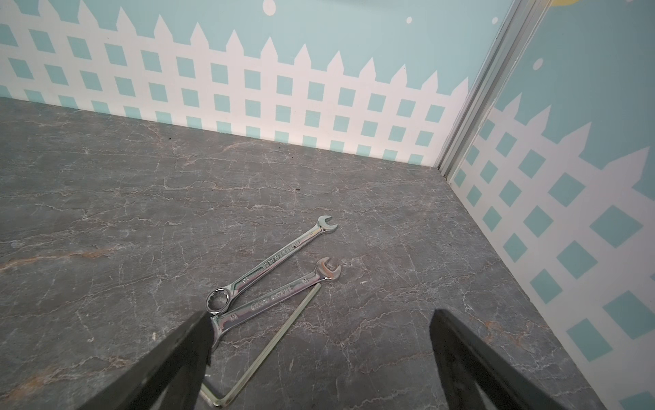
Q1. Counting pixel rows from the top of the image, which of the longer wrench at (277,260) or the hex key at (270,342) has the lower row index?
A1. The longer wrench.

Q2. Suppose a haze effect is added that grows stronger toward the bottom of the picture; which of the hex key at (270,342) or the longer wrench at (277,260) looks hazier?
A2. The hex key.

